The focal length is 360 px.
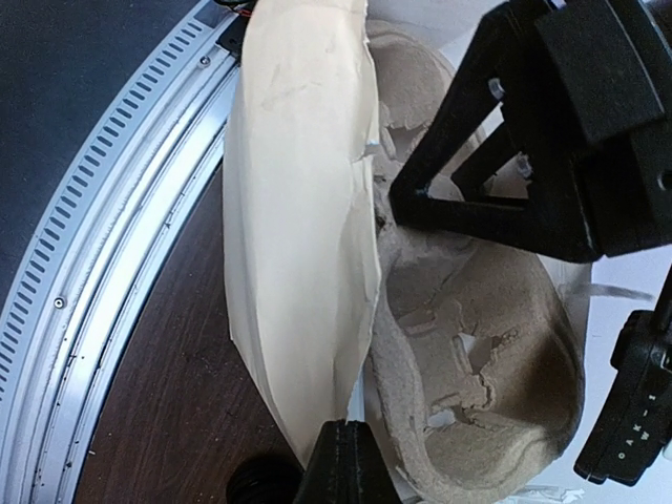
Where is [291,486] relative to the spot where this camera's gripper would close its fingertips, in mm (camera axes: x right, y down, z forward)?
(-49, 170, 193)

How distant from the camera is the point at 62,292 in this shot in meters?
0.255

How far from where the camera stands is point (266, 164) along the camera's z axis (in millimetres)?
104

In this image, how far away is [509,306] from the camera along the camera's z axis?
143 millimetres

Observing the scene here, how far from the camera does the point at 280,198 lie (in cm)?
10.4

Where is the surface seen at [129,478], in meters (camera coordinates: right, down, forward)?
(-0.218, 0.236, 0.269)

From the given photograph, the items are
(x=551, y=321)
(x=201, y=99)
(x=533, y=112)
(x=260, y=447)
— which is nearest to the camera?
(x=533, y=112)

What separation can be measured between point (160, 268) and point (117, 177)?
95 millimetres

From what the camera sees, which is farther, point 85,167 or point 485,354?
point 85,167

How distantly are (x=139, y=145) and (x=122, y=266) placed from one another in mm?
114

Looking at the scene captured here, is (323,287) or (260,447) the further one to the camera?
(260,447)

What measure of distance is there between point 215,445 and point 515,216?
358mm

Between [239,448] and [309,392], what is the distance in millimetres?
295

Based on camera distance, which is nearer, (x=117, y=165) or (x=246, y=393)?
(x=117, y=165)

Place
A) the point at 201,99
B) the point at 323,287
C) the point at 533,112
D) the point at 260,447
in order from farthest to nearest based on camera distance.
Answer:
the point at 260,447
the point at 201,99
the point at 323,287
the point at 533,112

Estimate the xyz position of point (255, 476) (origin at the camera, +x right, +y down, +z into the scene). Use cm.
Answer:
(-8.4, 22.1, 29.3)

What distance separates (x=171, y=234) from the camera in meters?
0.304

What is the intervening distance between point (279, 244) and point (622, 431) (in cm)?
11.0

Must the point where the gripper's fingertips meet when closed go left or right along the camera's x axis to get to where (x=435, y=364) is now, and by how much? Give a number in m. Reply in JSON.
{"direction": "right", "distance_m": 0.041}

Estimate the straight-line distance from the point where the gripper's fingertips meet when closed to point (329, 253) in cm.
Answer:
5.5

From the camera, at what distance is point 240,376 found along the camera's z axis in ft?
1.079

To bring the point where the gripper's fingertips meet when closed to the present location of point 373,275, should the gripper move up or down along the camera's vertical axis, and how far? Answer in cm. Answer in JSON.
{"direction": "up", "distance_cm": 4.7}

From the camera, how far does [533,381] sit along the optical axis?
0.130m

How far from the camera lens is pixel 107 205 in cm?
27.6

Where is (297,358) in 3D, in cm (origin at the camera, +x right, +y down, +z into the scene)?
(-1.3, 3.2, 10.1)

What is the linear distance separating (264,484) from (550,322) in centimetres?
29.2

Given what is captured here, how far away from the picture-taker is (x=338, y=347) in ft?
0.337
